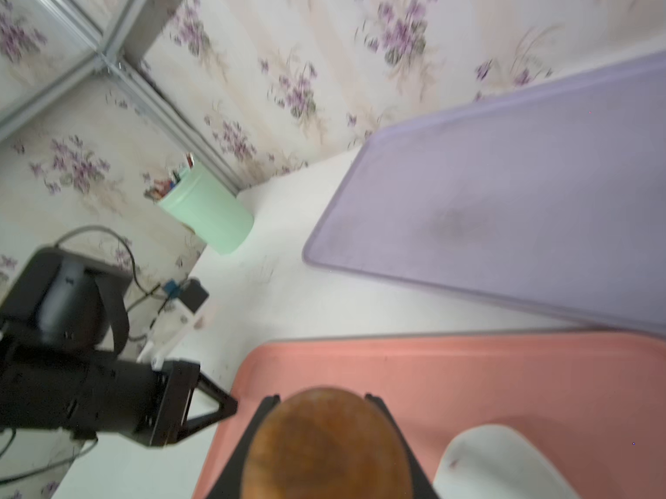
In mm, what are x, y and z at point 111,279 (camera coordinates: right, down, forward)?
(-180, 23, 228)

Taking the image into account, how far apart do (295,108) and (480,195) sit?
1.306ft

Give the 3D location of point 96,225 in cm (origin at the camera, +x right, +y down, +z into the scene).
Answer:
(-48.0, -4.5, 56.9)

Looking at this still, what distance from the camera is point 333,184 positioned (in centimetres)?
51.7

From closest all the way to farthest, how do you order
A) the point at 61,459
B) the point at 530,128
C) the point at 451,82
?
the point at 530,128 → the point at 451,82 → the point at 61,459

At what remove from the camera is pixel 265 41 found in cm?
49.7

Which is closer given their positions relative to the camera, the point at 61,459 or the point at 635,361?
the point at 635,361

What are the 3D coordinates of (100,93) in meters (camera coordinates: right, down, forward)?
(-0.491, -0.306, 0.586)

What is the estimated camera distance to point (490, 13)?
0.38 metres

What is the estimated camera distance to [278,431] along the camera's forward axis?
0.06 meters

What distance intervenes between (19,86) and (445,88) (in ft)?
2.42

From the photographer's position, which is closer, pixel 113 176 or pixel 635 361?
pixel 635 361

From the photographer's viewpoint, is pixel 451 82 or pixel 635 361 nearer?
pixel 635 361

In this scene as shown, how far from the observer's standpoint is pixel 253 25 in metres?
0.48

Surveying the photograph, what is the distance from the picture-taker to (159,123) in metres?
0.67

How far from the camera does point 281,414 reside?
0.220 ft

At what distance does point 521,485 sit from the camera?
0.571 feet

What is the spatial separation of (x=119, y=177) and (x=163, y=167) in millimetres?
96

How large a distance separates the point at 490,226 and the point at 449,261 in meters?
0.05

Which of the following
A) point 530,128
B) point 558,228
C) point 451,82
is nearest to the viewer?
point 558,228

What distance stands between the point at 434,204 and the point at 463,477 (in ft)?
0.81

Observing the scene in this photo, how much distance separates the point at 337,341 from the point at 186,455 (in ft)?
0.73

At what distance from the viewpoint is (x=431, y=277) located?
29.8cm
